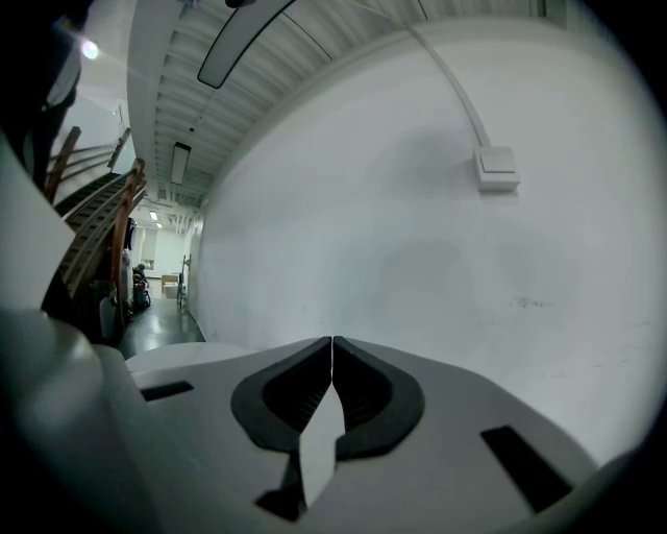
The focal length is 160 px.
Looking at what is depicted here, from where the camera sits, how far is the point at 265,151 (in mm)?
835

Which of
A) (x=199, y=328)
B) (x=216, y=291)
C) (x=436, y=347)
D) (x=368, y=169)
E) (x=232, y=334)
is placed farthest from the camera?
(x=199, y=328)

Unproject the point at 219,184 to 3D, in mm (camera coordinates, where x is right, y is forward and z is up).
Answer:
(-1481, 1638, 1035)

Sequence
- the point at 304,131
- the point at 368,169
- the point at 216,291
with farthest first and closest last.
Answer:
the point at 216,291
the point at 304,131
the point at 368,169

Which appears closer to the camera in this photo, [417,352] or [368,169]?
[417,352]

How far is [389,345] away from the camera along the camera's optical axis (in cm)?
32.9

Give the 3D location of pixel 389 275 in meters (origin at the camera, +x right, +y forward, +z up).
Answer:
(0.123, 0.343, -0.026)

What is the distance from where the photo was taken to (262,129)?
3.233 feet

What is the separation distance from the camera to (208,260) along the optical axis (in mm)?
1398

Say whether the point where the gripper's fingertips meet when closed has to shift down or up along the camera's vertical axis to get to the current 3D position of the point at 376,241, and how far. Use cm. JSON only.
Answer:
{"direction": "up", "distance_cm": 10.8}

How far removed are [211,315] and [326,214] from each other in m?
1.500

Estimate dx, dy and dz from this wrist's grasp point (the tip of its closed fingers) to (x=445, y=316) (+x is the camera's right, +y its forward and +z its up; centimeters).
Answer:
(22.7, 16.0, -5.0)

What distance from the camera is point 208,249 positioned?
145.3 centimetres

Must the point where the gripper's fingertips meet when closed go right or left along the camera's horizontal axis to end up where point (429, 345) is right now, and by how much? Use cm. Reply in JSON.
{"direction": "right", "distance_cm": 20.5}

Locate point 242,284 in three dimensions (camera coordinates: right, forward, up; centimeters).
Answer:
(-51.1, 79.9, -11.0)

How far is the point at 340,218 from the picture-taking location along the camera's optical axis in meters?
0.438

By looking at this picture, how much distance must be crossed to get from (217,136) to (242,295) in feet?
6.399

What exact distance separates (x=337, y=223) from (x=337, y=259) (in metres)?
0.102

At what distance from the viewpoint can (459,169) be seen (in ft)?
0.846

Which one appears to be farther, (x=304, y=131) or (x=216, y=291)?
(x=216, y=291)

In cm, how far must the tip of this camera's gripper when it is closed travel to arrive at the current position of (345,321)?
31.2

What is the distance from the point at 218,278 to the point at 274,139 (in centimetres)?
110.7

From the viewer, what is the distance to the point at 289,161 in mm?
635

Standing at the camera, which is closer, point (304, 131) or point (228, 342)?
point (304, 131)

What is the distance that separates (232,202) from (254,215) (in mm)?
531

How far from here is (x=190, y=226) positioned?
306.7 centimetres

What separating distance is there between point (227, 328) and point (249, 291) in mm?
462
